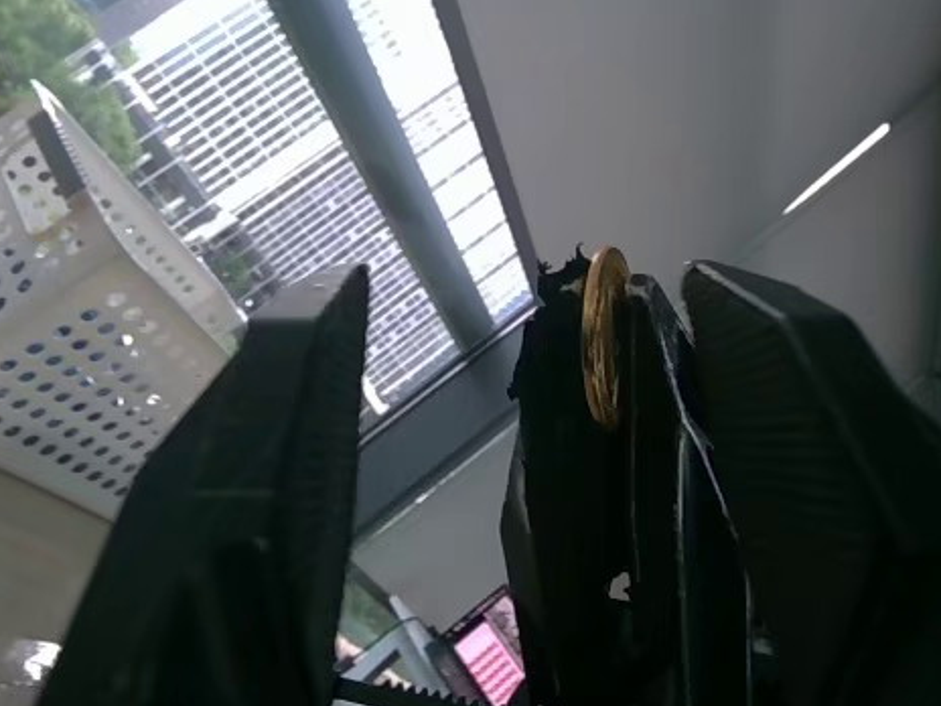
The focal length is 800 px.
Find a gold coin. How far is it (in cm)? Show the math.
Location: (607, 335)
Edge pixels: (597, 420), (608, 248)
Size in pixels = √((608 - 597)² + (420 - 248)²) = 172 px
True size ≈ 2.2 cm
Distance = focal length · true size / size in pixels = 800 · 2.2 / 172 = 10.2 cm
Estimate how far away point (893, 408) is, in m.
0.067
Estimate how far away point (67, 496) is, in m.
0.555
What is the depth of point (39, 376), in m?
0.478
